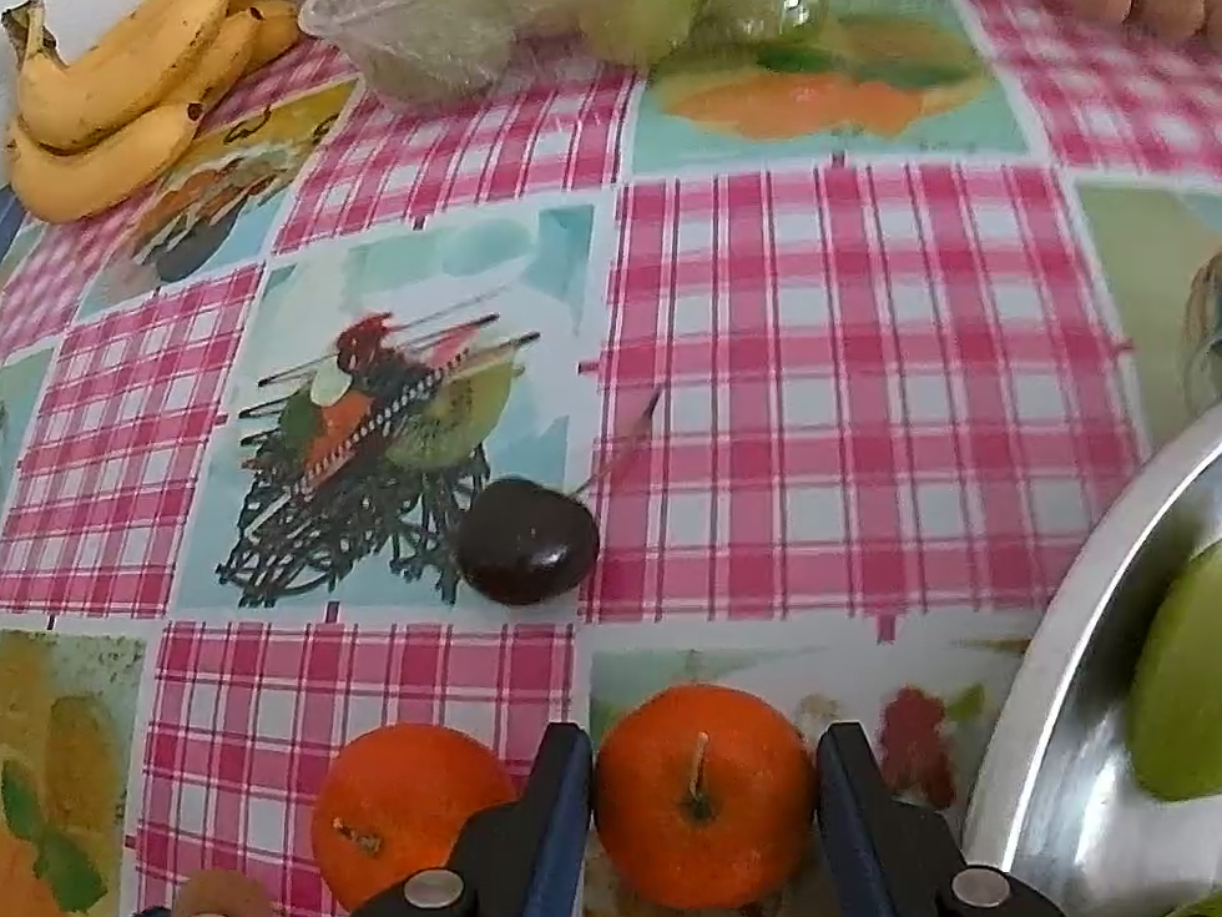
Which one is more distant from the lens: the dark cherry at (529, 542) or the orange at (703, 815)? The dark cherry is further away.
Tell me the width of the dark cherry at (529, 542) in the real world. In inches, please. That'd be about 1 in.
